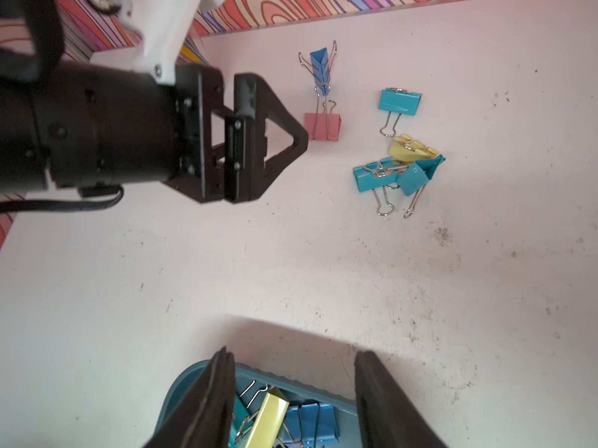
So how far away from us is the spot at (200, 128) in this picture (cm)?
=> ~13.5 cm
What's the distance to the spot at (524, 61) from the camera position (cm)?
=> ~34.7 cm
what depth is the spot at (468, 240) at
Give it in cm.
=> ~28.8 cm
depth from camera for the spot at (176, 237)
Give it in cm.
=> ~37.1 cm
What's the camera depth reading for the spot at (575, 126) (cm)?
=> ~30.5 cm
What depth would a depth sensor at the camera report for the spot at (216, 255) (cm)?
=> ~34.8 cm
